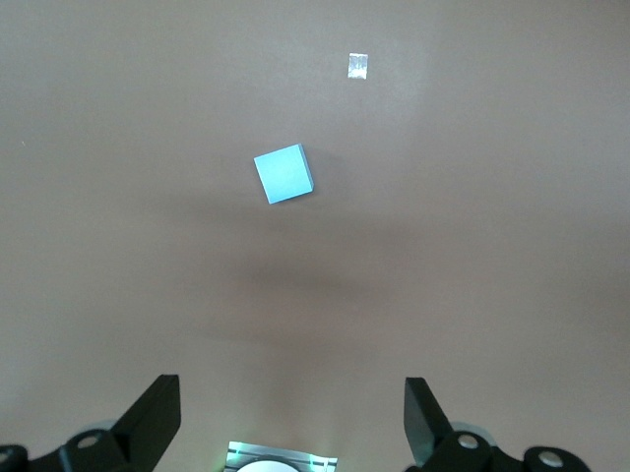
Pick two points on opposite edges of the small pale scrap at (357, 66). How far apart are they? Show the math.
Real size: about 3.0 cm
Opposite edges: (357, 77), (359, 53)
Apparent size = sqrt((359 - 357)^2 + (77 - 53)^2) = 24 px
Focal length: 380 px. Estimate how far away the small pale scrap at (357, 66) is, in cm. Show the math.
Depth = focal length * real size / apparent size = 380 * 3.0 / 24 = 47.5 cm
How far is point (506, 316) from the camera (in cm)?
59.5
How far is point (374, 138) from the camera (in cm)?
52.1
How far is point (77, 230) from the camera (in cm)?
56.8
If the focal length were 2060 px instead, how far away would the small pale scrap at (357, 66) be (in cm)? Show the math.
Depth = focal length * real size / apparent size = 2060 * 3.0 / 24 = 257.5 cm
